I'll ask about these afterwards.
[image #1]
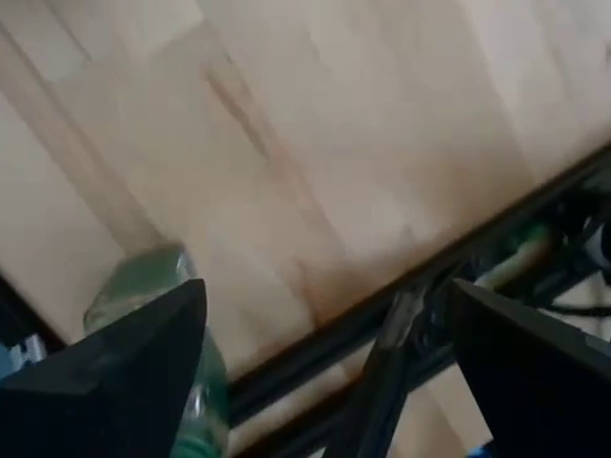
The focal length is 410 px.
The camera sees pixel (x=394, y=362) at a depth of 233 millimeters.
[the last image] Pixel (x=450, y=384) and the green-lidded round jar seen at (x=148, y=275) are 251 millimeters apart.
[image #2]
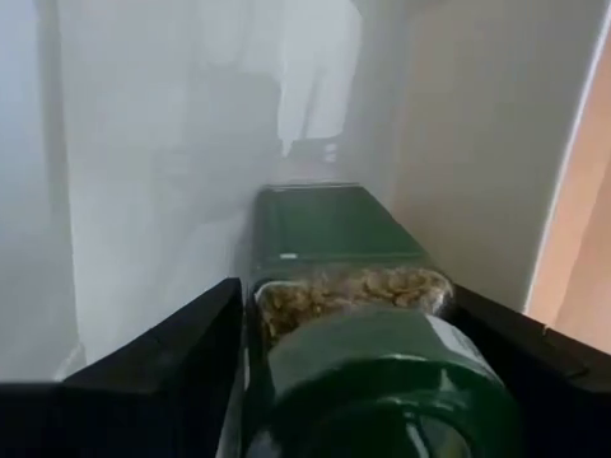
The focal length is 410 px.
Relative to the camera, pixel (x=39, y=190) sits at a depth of 145 millimeters.
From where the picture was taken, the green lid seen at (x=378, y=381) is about 60 millimeters away.
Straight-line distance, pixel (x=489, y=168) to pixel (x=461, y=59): 45 millimeters.
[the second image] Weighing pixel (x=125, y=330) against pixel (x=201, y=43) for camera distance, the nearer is pixel (x=201, y=43).
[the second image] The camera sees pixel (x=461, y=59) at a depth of 156 millimeters.
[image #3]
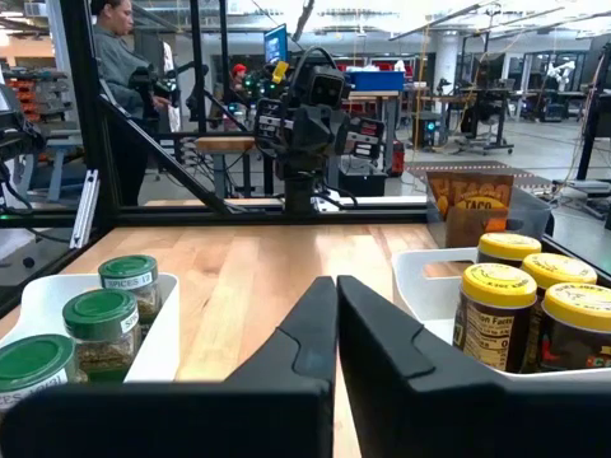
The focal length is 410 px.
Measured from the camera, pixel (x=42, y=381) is 200 millimeters away.
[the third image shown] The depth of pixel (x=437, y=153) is 4639 millimeters.
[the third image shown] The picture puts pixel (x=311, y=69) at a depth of 616 millimeters.
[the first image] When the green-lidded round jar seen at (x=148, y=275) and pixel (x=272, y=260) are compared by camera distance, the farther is pixel (x=272, y=260).
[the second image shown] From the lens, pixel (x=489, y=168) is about 170 millimeters away.
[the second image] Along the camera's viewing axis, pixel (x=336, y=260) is 87 millimeters out.
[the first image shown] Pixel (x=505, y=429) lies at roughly 87 millimeters from the camera.
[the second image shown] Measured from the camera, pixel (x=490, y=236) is 180 millimeters away.
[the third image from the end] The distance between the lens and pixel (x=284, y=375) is 287 millimeters.
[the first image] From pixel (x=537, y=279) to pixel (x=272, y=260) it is 190 millimeters.
